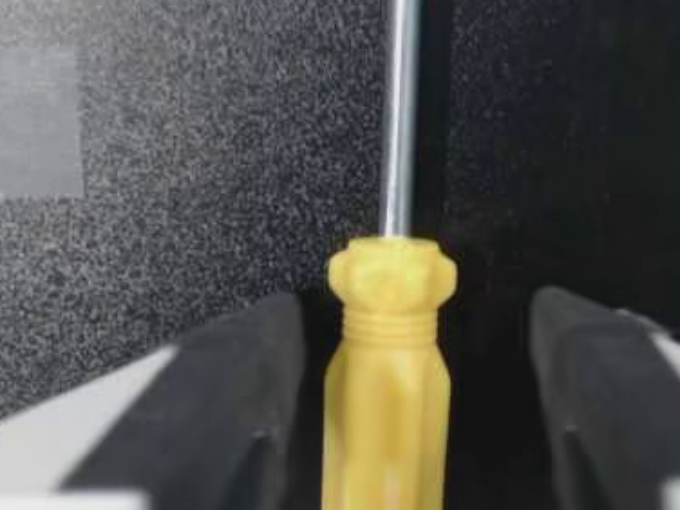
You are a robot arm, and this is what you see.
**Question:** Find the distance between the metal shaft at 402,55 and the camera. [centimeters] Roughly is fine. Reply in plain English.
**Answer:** The depth at the metal shaft at 402,55 is 15 cm.

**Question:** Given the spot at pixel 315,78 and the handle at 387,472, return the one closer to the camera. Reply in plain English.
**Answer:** Comparing how far the spot at pixel 315,78 and the handle at 387,472 are from the camera, the nearer is the handle at 387,472.

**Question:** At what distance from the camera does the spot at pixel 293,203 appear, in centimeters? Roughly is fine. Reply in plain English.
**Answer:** Looking through the camera, the spot at pixel 293,203 is about 16 cm away.

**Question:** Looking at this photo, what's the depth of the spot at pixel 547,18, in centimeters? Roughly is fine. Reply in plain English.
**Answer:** The depth of the spot at pixel 547,18 is 15 cm.

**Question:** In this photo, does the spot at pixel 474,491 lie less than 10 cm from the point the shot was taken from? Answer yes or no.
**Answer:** No.

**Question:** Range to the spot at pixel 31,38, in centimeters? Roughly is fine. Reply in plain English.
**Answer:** The spot at pixel 31,38 has a depth from the camera of 16 cm.

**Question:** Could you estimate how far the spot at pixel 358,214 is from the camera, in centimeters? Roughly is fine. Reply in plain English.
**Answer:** The spot at pixel 358,214 appears at a camera distance of 16 cm.

